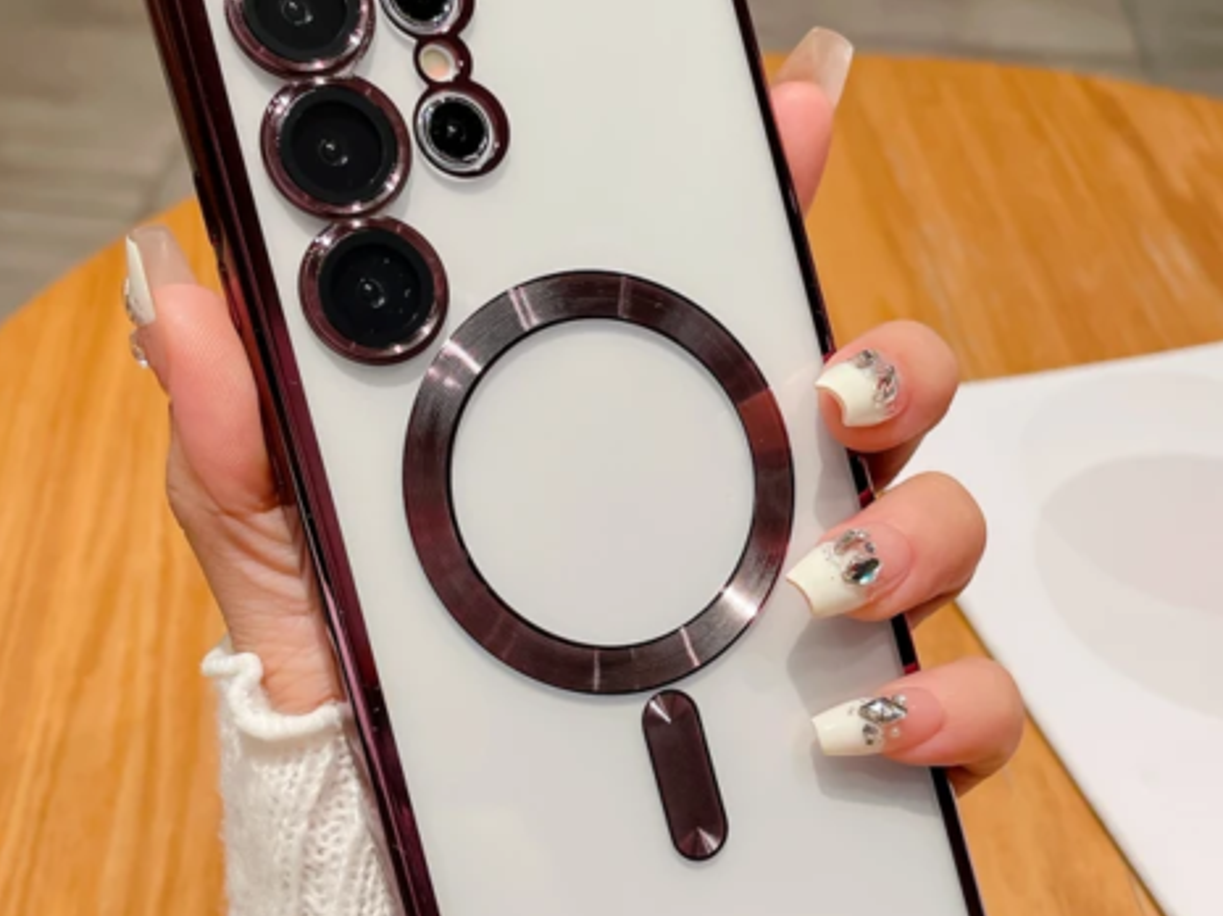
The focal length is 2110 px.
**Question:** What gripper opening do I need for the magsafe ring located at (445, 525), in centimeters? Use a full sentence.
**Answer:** The true width of the magsafe ring located at (445, 525) is 5.6 centimeters.

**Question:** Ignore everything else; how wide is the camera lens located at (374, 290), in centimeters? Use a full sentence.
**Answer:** The width of the camera lens located at (374, 290) is 1.9 centimeters.

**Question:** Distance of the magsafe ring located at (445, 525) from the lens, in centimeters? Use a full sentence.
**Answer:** Relative to the camera, the magsafe ring located at (445, 525) sits at a depth of 27.4 centimeters.

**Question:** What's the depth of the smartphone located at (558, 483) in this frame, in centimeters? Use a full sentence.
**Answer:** The estimated depth of the smartphone located at (558, 483) from the camera is 28.2 centimeters.

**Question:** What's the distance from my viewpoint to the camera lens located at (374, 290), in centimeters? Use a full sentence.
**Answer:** Along the camera's viewing axis, the camera lens located at (374, 290) is 27.3 centimeters out.

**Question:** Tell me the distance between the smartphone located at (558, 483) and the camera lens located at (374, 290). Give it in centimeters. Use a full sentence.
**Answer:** The actual distance between the smartphone located at (558, 483) and the camera lens located at (374, 290) is close to 3.5 centimeters.

